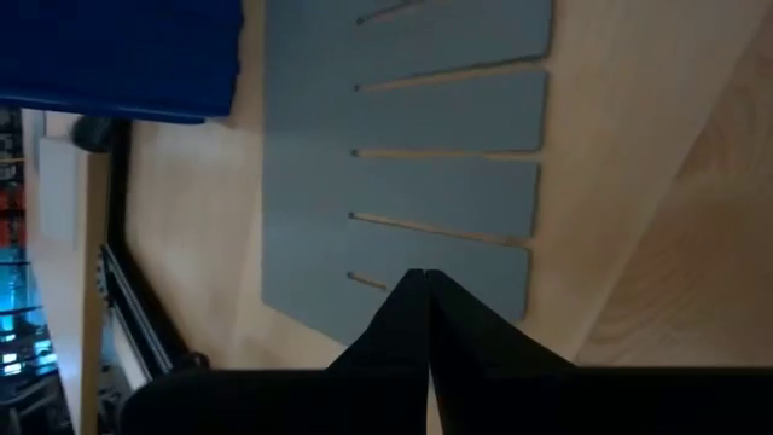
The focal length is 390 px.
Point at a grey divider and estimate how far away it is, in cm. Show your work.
Position in the image: (471, 193)
Endpoints: (439, 226), (446, 159)
Span in the image = √((446 − 439)² + (226 − 159)²) = 67 px
Physical span ≈ 2.9 cm
Distance = focal length × physical span / span in the image = 390 × 2.9 / 67 = 16.9 cm
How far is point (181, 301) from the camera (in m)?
0.365
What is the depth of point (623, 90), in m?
0.124
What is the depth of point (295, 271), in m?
0.244
